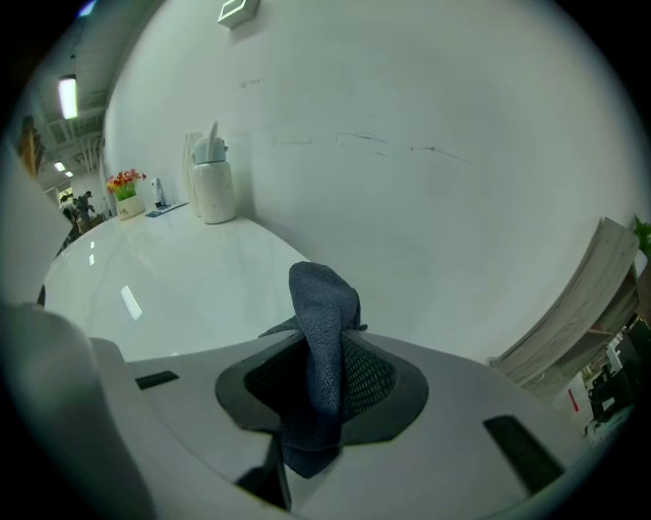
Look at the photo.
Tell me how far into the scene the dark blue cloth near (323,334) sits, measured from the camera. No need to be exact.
About 10cm
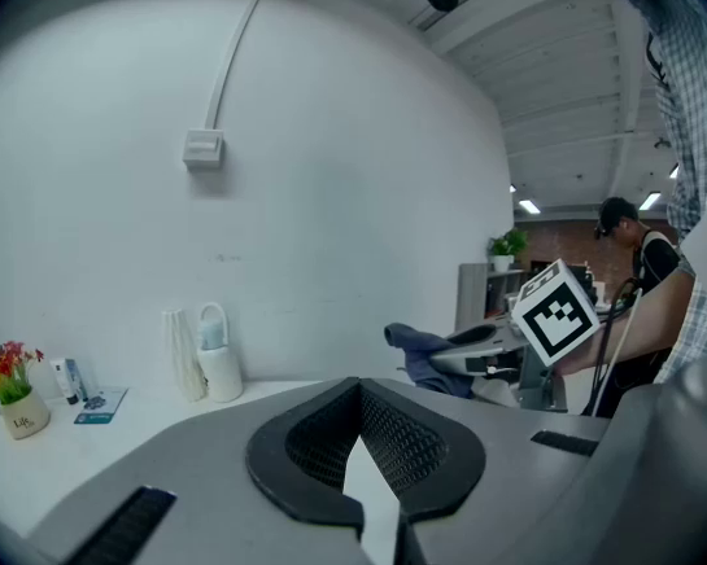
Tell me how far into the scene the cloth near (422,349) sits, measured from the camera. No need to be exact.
About 24cm
